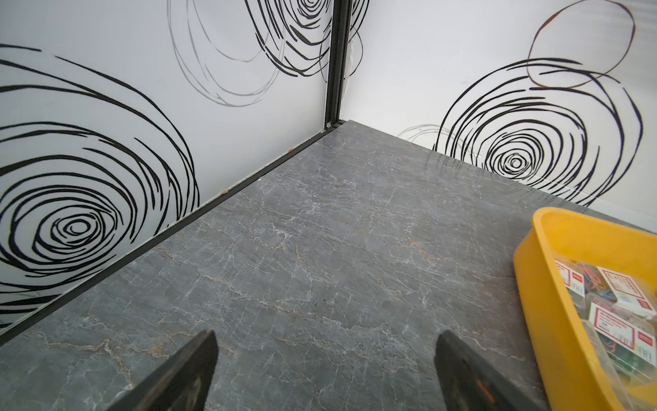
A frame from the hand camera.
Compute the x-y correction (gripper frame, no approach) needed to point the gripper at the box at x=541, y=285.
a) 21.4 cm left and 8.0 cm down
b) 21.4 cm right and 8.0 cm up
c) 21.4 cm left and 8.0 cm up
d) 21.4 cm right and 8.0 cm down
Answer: d
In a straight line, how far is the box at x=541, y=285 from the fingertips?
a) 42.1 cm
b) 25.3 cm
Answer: b
